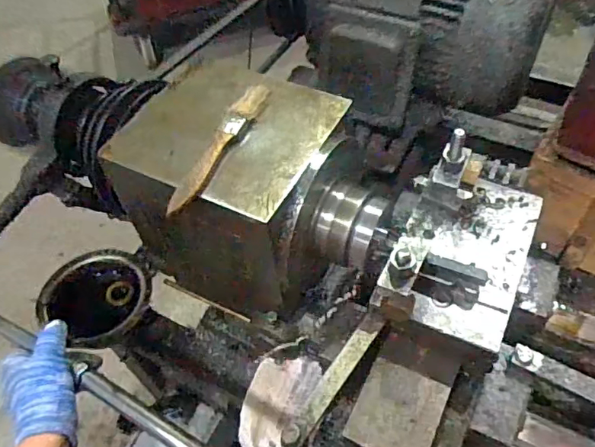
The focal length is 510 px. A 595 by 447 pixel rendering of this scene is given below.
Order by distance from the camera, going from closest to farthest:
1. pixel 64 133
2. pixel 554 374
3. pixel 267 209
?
1. pixel 267 209
2. pixel 554 374
3. pixel 64 133

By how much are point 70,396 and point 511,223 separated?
0.438 metres

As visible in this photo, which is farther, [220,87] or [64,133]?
[64,133]

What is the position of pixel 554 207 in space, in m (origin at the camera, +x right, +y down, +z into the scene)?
(0.322, -0.021, 0.629)

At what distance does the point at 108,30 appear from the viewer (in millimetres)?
2525

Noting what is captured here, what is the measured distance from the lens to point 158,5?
2.253m

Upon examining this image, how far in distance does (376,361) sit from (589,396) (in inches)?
7.03

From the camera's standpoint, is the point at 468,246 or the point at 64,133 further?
the point at 64,133

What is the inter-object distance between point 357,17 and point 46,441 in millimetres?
547

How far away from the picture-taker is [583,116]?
523mm

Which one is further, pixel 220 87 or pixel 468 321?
pixel 220 87

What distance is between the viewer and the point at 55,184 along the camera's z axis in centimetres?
55.4

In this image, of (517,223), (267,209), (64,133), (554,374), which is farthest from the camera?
(64,133)

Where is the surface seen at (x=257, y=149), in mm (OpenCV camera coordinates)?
(-33, -62, 430)

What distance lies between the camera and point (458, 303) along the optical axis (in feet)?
1.443

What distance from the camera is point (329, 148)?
438 millimetres

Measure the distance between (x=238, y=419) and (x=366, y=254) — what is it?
31.0 cm

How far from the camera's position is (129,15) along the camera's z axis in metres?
2.233

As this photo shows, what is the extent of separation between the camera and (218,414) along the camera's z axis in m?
0.651

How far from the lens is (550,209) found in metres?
0.635

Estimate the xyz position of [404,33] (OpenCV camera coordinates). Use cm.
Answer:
(12.8, -22.5, 59.8)

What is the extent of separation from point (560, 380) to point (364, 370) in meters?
0.167
